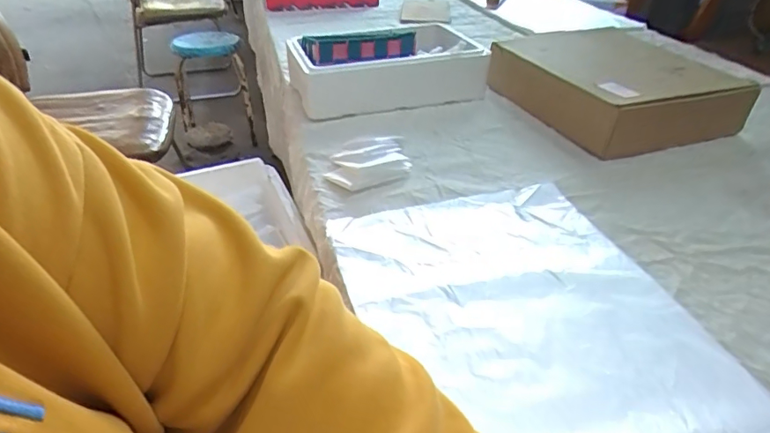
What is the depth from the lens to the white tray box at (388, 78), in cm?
93.0
